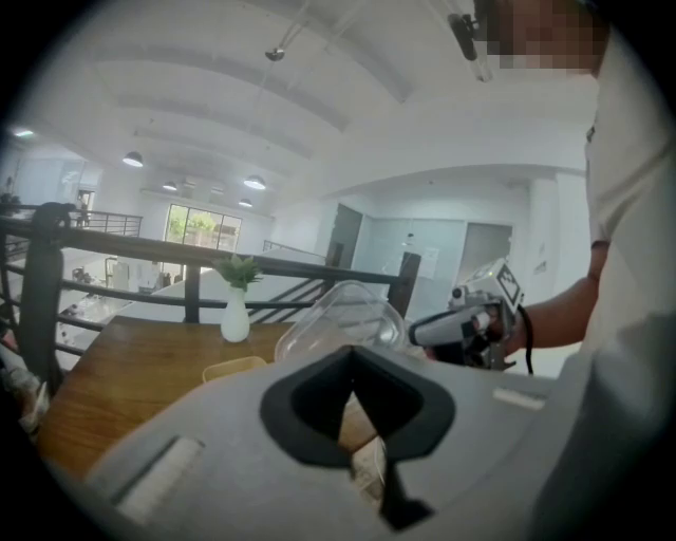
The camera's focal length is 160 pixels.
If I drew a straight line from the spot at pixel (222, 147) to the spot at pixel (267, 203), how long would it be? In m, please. 3.09m
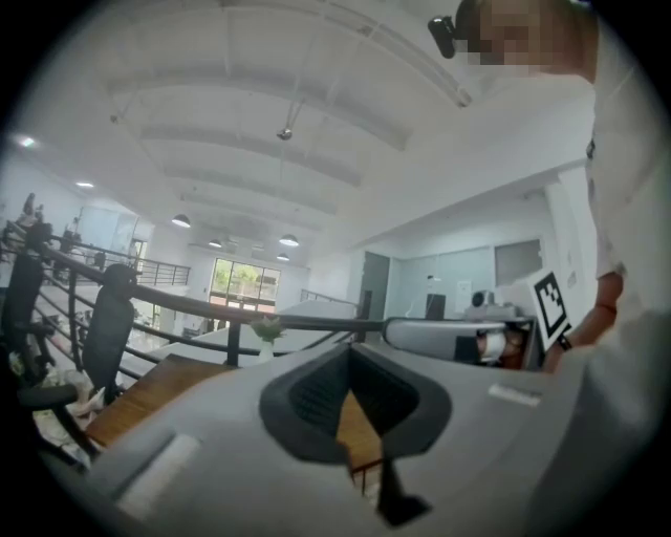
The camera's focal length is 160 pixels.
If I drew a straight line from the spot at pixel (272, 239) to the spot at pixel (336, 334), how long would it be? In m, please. 5.69m
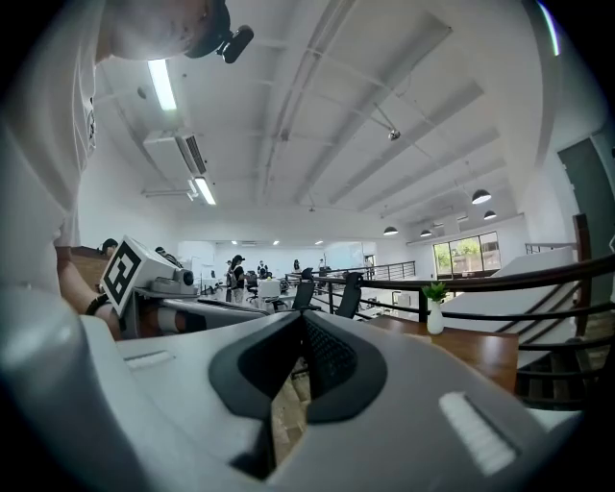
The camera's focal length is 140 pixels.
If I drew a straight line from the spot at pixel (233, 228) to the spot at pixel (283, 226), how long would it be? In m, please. 1.82m
